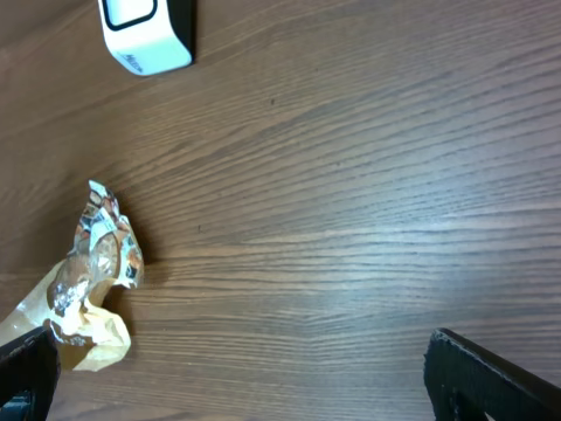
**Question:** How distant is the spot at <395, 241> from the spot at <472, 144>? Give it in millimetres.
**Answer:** 97 mm.

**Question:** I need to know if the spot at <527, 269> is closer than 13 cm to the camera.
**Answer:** Nope.

